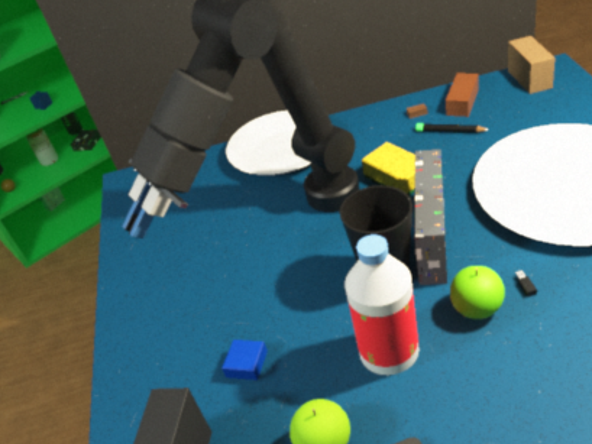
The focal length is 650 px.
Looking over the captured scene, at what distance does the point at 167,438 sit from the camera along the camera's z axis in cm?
62.2

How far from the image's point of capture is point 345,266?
867 mm

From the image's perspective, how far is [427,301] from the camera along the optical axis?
793 millimetres

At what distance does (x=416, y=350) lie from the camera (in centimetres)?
72.5

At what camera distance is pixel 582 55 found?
2625mm

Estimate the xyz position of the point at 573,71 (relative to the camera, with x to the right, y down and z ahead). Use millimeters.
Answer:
(489, -265, 1116)

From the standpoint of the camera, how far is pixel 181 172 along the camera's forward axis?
0.72 metres

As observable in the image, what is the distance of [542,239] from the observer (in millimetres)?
805

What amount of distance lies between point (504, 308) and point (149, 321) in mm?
451

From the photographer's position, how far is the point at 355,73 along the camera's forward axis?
1.28 m

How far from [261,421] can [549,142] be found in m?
0.60

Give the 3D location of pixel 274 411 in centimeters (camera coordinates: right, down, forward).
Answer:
(-2.4, 21.0, 72.1)

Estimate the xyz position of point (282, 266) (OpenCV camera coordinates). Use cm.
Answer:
(-1.7, 6.1, 89.1)

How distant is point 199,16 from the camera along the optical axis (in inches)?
27.40
